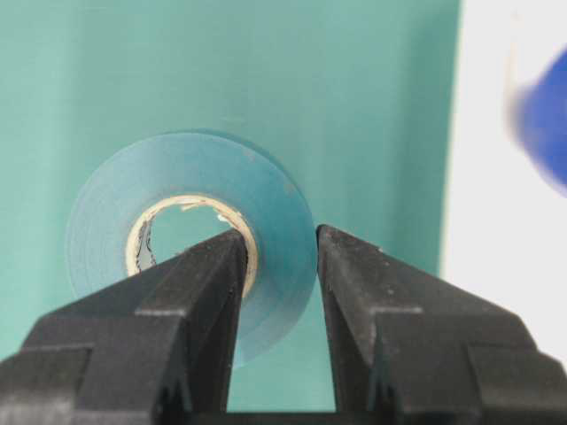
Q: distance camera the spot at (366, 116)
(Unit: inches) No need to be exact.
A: 10 inches
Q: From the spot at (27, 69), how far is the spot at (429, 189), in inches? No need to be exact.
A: 7 inches
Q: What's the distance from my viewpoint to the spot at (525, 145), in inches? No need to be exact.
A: 9 inches
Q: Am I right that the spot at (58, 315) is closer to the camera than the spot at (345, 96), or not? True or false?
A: True
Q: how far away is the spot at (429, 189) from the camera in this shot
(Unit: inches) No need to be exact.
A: 10 inches
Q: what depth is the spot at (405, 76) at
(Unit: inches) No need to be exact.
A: 10 inches
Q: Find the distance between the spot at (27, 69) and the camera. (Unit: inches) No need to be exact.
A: 9 inches
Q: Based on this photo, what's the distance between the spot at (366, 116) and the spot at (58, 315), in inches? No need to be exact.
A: 7 inches
